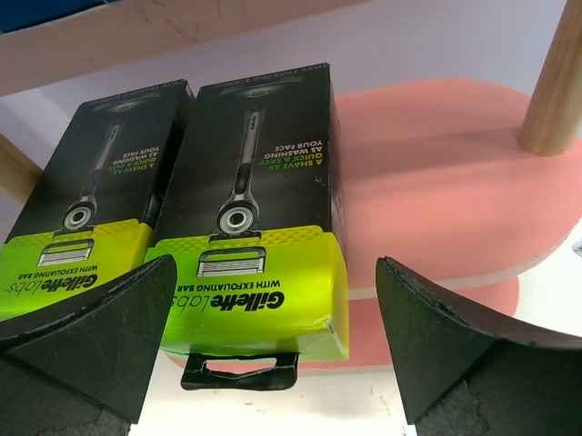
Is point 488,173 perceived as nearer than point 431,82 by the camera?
Yes

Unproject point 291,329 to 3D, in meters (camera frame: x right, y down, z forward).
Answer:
(0.001, 0.043, 0.144)

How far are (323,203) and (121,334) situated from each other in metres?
0.104

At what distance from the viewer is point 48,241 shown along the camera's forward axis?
20.4 cm

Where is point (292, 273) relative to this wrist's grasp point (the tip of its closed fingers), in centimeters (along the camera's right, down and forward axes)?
(0.6, 0.5, 0.6)

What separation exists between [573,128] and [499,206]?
2.58 inches

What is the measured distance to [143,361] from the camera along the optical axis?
117 mm

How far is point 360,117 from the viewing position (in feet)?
0.936

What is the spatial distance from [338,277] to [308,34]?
26.4 cm

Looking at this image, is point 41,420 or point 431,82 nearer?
point 41,420

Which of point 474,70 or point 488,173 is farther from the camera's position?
point 474,70

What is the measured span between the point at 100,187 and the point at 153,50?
15.7 cm

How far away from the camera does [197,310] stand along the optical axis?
158mm

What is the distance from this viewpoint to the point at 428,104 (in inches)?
10.82

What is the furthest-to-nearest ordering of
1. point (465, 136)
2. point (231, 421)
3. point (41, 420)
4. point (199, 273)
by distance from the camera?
point (231, 421) > point (465, 136) > point (199, 273) > point (41, 420)

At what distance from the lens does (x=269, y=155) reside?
19.9 cm

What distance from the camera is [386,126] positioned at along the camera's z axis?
0.272m

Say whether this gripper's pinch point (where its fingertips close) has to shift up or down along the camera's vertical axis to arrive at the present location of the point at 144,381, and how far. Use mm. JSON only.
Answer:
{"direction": "down", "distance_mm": 36}

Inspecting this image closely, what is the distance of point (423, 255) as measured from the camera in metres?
0.204

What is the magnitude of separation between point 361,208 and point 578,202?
0.122m

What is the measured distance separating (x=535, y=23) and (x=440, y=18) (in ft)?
0.260

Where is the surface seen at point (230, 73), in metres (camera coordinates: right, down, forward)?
(-0.061, -0.156, 0.372)

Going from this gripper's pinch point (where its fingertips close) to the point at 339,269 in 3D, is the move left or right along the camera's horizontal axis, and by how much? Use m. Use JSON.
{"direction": "right", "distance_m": 0.029}

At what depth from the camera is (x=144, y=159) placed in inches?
8.85

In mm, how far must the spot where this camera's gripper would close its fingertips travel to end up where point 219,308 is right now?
33

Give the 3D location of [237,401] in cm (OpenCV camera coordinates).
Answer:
(-5.3, 18.7, 36.9)

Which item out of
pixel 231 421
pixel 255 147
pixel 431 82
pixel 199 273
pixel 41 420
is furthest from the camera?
pixel 231 421
